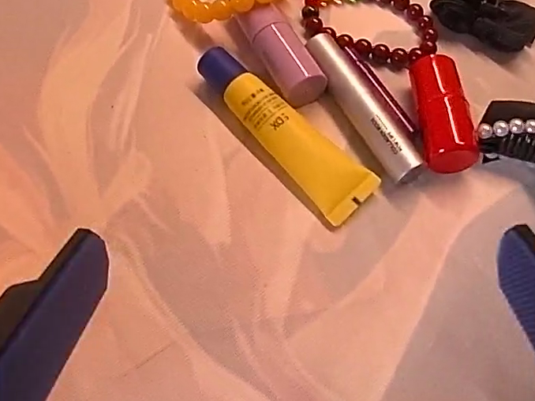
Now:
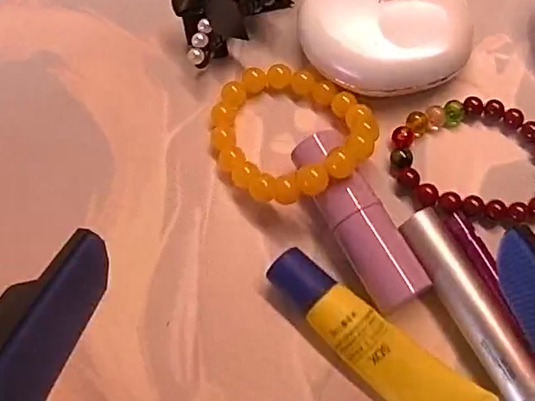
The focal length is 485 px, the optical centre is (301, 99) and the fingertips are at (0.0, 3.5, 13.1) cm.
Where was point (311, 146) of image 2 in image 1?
out of view
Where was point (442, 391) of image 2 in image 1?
[330, 161]
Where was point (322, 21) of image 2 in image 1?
out of view
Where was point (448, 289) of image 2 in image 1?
[341, 88]
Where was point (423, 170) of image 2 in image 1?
[326, 21]
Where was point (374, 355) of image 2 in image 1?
[274, 121]
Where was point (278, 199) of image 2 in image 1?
[215, 17]
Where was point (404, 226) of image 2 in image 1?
[308, 44]
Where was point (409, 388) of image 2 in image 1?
[303, 154]
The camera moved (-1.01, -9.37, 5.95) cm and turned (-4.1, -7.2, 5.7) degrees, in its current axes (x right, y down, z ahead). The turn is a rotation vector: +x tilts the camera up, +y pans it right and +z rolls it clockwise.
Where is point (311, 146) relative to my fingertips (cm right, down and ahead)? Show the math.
Match in image 1: out of view, so can't triangulate
Depth by eye ≈ 19.7 cm
Right of the camera = (x - centre x) * depth / focal length = (311 - 301) * 19.7 / 485 = 0.4 cm
Down from the camera = (y - centre y) * depth / focal length = (146 - 99) * 19.7 / 485 = 1.9 cm
Offset = (right, down, depth) - fingertips = (0.4, 1.9, 19.7) - (0.0, 3.5, 13.1) = (0.4, -1.6, 6.6) cm
Would closing now pinch that exact spot? no
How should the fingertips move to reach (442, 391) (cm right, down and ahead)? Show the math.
Match in image 1: (330, 161)
Lens distortion: too large to triangulate
Depth by eye ≈ 14.3 cm
Right of the camera ≈ 4.9 cm
Down from the camera ≈ 10.3 cm
Offset = (right, down, depth) - fingertips = (4.9, 10.3, 14.3) - (0.0, 3.5, 13.1) = (4.9, 6.8, 1.2) cm
Would closing now pinch that exact spot? no
